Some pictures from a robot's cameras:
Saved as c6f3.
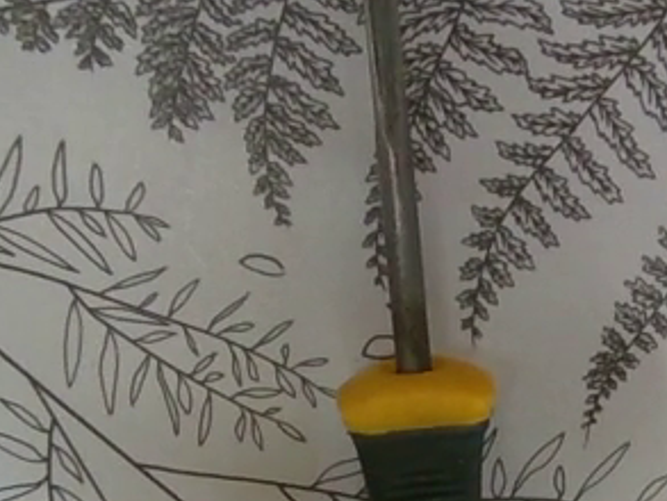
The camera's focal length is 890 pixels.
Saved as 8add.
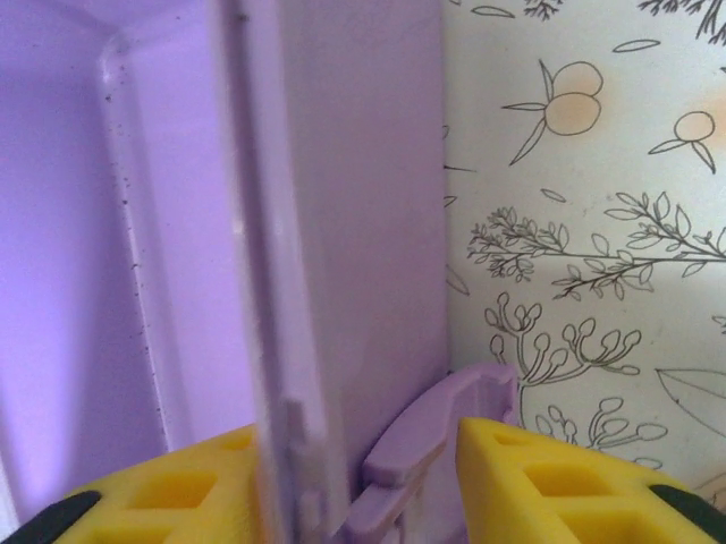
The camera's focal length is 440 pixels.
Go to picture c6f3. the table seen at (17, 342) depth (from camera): 0.11 metres
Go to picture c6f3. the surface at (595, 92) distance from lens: 0.10 metres
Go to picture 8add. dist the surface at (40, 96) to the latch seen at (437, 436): 0.18 metres
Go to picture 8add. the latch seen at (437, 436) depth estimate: 0.09 metres
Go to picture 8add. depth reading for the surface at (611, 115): 0.09 metres
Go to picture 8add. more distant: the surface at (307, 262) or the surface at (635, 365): the surface at (635, 365)
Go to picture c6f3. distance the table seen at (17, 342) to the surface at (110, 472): 0.02 metres
